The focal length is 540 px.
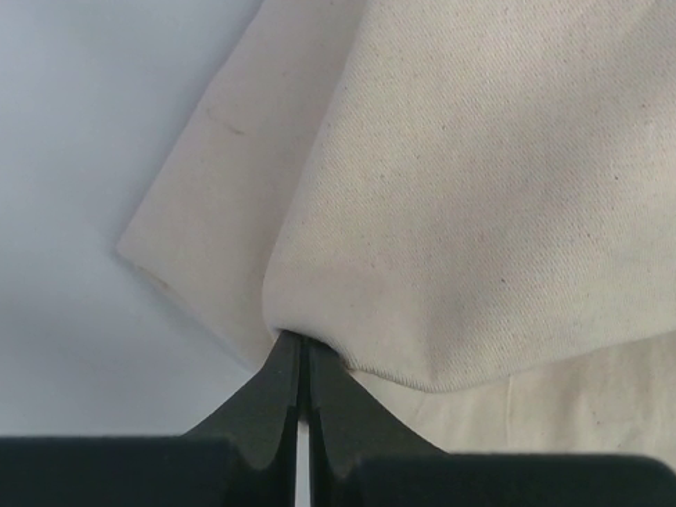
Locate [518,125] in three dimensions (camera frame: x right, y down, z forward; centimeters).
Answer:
(5.0, -3.5, 15.3)

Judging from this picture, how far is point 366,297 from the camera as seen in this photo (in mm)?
143

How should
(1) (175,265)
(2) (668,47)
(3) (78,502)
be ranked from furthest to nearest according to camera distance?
(1) (175,265)
(2) (668,47)
(3) (78,502)

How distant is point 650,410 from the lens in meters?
0.19

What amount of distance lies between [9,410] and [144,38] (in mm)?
152

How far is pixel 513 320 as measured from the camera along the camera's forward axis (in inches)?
5.82

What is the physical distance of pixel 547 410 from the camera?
0.19m

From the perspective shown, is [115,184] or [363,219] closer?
[363,219]

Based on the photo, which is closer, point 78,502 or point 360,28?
point 78,502

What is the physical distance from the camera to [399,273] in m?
0.15

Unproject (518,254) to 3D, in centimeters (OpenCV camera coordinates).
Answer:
(4.9, 0.0, 14.9)

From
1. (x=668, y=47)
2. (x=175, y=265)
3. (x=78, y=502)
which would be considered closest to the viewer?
(x=78, y=502)

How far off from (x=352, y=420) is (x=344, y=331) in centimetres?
4.5

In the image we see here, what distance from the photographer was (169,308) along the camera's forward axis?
20.9 cm

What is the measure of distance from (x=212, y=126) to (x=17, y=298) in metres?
0.10

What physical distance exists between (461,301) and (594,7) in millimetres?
87

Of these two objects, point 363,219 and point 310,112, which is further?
point 310,112

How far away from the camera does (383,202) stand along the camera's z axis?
151 mm

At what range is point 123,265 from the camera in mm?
204

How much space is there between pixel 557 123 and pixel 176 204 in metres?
0.12

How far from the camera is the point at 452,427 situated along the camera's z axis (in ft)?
0.62

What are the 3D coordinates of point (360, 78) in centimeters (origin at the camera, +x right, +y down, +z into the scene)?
(0.6, -4.8, 15.0)

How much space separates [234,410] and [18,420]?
15.8 cm
